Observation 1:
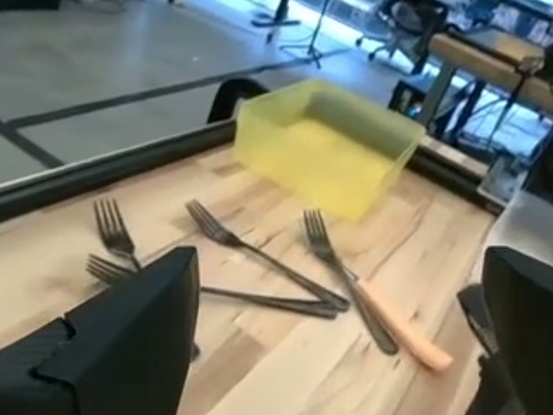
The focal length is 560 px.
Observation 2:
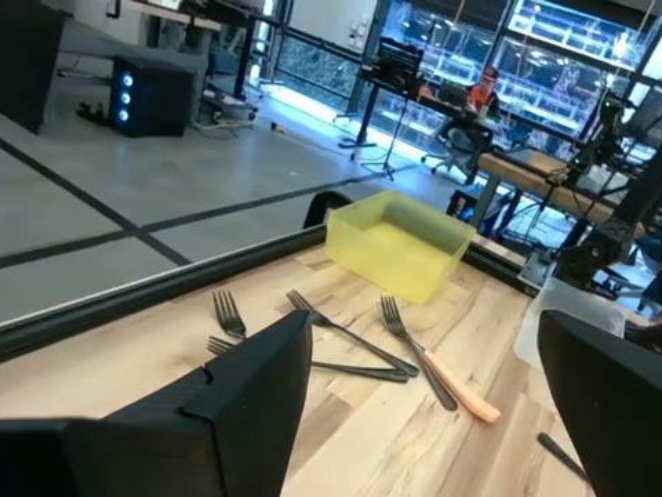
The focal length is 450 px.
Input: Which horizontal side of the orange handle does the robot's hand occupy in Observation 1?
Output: Left
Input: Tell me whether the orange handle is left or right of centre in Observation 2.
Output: Right
